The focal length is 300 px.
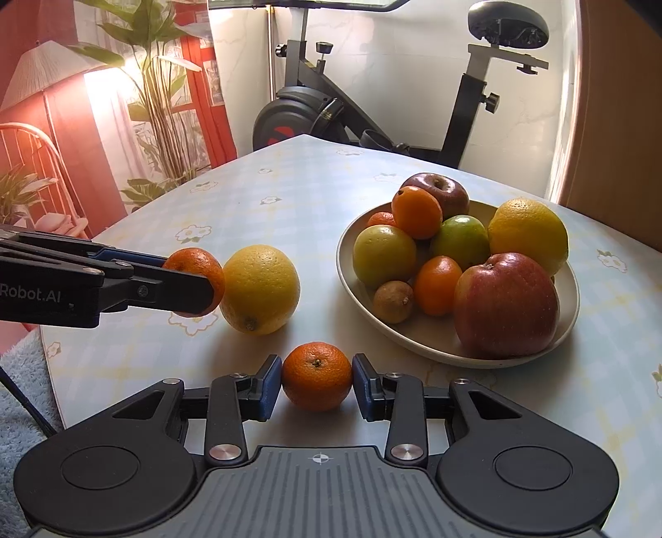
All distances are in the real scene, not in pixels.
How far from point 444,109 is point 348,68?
427 millimetres

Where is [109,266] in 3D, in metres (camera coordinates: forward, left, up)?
(0.100, 0.081, 0.009)

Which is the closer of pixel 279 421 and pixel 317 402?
pixel 317 402

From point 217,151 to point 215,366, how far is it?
80.9 centimetres

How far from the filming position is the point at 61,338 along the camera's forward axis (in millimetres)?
226

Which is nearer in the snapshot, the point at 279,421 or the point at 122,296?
the point at 122,296

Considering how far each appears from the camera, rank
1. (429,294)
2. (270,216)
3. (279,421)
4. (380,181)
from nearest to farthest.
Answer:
(279,421), (429,294), (270,216), (380,181)

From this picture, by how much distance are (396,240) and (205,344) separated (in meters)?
0.15

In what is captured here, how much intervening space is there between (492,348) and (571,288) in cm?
10.9

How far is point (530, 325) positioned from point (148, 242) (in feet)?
1.27

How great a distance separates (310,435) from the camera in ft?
0.51

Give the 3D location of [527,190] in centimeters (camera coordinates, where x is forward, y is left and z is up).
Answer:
(86.9, -73.5, 35.0)

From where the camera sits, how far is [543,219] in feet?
0.52

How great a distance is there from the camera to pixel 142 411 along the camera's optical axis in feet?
0.23

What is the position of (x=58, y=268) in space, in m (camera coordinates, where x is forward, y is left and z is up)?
(0.068, 0.078, 0.006)

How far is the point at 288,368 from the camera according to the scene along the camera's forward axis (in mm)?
134

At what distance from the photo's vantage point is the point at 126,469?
0.146ft

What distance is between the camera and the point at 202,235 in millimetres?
328

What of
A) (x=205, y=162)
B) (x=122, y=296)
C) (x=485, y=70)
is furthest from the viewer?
(x=205, y=162)

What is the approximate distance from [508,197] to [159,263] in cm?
40.3

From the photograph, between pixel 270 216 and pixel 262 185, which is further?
pixel 262 185

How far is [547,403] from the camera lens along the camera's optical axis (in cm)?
14.4

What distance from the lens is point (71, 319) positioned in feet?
0.25
